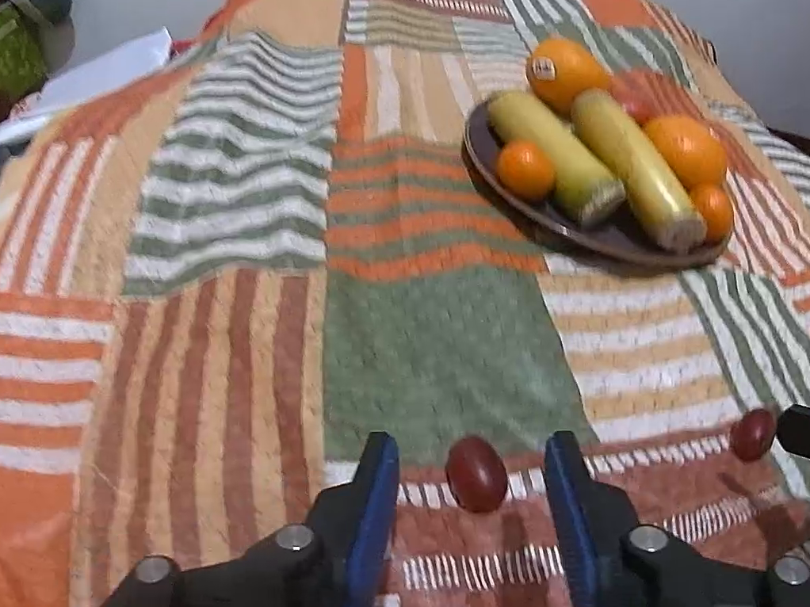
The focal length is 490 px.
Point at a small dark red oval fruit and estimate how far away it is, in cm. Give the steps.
Pixel: (475, 467)
Edges: (460, 440), (493, 510)
Apparent size = √((493 − 460)² + (510 − 440)²) = 77 px
Real size ≈ 2.8 cm
Depth = focal length × real size / apparent size = 490 × 2.8 / 77 = 17.8 cm
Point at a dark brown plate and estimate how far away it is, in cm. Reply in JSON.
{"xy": [624, 234], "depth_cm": 28.5}
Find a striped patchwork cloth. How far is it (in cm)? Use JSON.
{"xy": [250, 260], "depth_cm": 21.8}
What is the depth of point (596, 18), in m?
0.527
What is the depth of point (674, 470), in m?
0.184
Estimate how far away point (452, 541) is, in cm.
15.2
